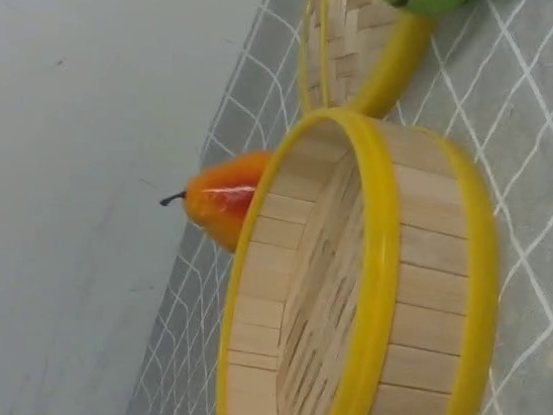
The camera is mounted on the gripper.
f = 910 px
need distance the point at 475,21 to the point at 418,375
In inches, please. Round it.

8 in

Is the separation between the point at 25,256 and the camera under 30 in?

no

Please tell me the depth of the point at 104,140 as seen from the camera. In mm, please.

910 mm

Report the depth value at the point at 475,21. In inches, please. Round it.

19 in

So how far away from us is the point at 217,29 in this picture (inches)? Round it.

34 in

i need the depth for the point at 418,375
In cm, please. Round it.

40 cm

